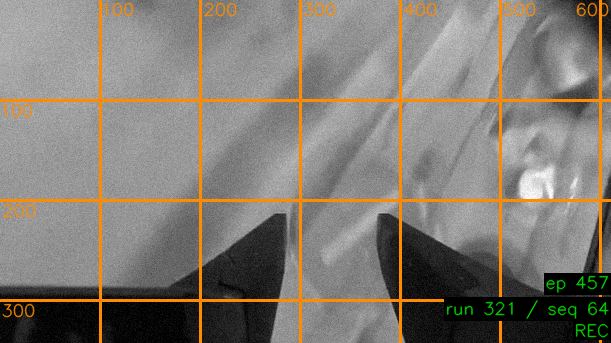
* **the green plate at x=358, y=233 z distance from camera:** 26.2 cm
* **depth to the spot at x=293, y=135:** 25.4 cm
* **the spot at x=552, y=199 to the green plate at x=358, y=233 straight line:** 27.8 cm
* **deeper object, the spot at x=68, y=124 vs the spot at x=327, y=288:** the spot at x=327, y=288
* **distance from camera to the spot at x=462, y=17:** 36.1 cm
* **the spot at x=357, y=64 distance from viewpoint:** 29.0 cm
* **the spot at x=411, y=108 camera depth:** 30.8 cm
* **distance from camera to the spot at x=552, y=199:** 37.2 cm
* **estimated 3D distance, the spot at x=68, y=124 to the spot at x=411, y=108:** 28.2 cm
